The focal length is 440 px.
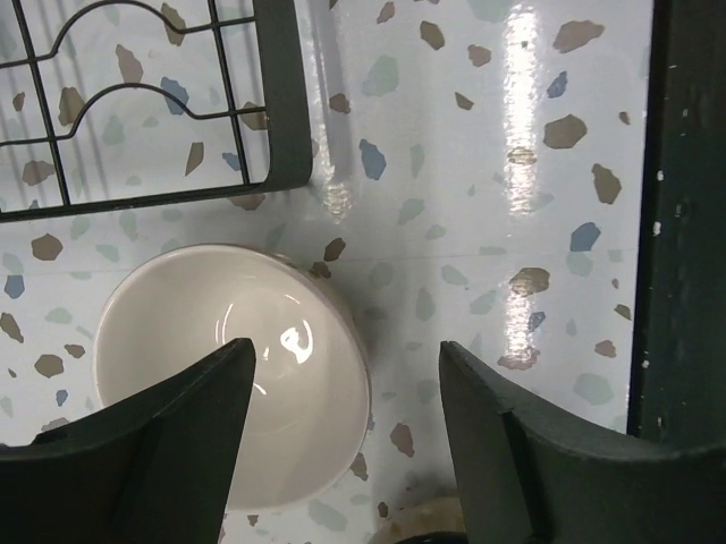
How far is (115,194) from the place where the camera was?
0.755 feet

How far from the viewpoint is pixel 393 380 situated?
0.23 meters

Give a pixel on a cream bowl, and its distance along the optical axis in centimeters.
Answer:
[286, 391], 22.7 centimeters

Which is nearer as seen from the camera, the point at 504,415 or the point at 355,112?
the point at 504,415

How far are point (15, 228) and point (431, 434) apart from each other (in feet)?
0.84

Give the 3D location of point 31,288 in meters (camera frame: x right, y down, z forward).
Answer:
(-0.192, 0.007, 0.248)

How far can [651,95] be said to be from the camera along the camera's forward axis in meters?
0.19

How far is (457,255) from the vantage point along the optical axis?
21.7 centimetres

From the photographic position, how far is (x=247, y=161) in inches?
8.60

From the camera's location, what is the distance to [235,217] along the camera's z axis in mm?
225

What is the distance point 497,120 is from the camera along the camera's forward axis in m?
0.20

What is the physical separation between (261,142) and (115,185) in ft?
0.27

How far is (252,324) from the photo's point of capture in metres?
0.23

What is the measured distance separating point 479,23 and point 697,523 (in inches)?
8.09

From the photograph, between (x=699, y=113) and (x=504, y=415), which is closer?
(x=504, y=415)

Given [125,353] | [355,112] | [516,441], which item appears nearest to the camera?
[516,441]

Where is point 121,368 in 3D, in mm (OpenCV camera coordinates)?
(-106, 40, 187)

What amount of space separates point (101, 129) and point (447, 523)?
10.48 inches
